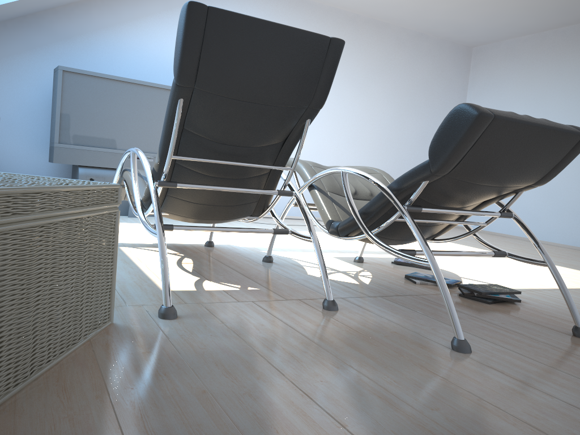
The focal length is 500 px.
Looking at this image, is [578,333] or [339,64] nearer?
[578,333]

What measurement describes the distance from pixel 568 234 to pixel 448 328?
530cm

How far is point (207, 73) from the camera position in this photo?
211cm

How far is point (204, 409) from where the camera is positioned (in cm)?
125

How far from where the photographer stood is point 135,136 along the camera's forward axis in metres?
5.38

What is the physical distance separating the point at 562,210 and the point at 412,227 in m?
5.48

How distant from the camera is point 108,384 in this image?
134 centimetres

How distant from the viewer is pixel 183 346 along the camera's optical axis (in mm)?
1668

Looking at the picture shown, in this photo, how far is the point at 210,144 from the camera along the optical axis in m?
2.38

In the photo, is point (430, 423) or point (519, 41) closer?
point (430, 423)

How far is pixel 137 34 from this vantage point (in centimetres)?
572

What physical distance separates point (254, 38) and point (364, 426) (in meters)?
1.58

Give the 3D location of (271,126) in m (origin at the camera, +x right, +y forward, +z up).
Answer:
(-0.09, 2.40, 0.44)

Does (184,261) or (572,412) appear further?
(184,261)

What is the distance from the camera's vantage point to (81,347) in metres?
1.58

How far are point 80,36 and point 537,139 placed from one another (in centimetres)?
497

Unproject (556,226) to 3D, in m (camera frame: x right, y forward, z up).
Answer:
(3.58, 6.74, -0.12)

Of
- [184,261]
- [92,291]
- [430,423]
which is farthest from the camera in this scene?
[184,261]

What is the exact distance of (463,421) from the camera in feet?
4.34

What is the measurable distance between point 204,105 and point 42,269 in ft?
3.73

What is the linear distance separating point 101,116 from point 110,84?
34cm

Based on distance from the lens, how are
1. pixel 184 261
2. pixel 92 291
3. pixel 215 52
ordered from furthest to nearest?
pixel 184 261 → pixel 215 52 → pixel 92 291

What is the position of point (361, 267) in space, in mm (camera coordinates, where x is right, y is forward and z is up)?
(506, 3574, -353)
